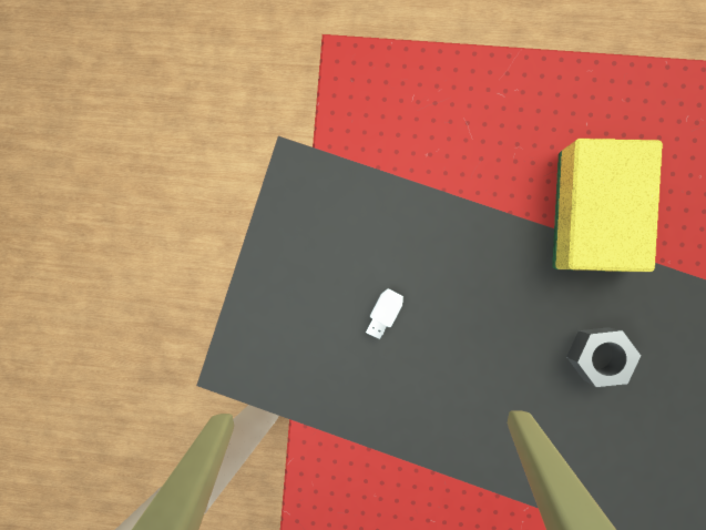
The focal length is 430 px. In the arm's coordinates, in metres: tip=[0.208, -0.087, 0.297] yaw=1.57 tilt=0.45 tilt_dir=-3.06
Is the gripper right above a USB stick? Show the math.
USB stick: pixel (385, 313)
Where the gripper would land: (382, 322)
Offset right in the picture ~ 0.002 m
Offset up in the picture ~ 0.007 m
Picture right, in the arm's axes = (cos(yaw), sin(yaw)) = (cos(1.57), sin(1.57)) = (0.001, 1.000)
Picture up, in the arm's axes = (-sin(yaw), cos(yaw)) = (-1.000, 0.001)
Move = offset right * picture right + offset up * picture up = 0.002 * (0.001, 1.000) + 0.007 * (-1.000, 0.001) = (-0.007, 0.002) m
New position = tip + move = (0.208, -0.087) + (-0.007, 0.002) = (0.201, -0.085) m
Distance to move = sqrt((-0.007)**2 + 0.002**2) = 0.007 m
Lined up (within 0.02 m)? 0.007 < 0.02, so yes
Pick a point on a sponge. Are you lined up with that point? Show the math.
Sponge: pixel (607, 205)
Where the gripper would land: (382, 322)
Offset right in the picture ~ 0.154 m
Offset up in the picture ~ 0.081 m
Picture right, in the arm's axes = (cos(yaw), sin(yaw)) = (cos(1.57), sin(1.57)) = (0.001, 1.000)
Picture up, in the arm's axes = (-sin(yaw), cos(yaw)) = (-1.000, 0.001)
Move = offset right * picture right + offset up * picture up = 0.154 * (0.001, 1.000) + 0.081 * (-1.000, 0.001) = (-0.081, 0.154) m
New position = tip + move = (0.208, -0.087) + (-0.081, 0.154) = (0.127, 0.067) m
Distance to move = sqrt((-0.081)**2 + 0.154**2) = 0.174 m
Lined up (within 0.02 m)? 0.174 >= 0.02, so no
